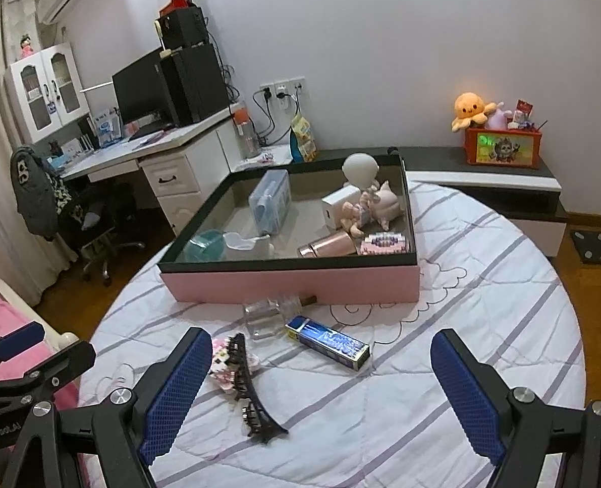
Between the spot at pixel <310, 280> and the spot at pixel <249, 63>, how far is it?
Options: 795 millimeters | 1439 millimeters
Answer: 1439 millimeters
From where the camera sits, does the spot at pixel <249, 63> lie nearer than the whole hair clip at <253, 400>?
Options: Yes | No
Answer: No
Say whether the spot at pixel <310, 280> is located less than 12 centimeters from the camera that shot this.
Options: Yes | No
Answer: No
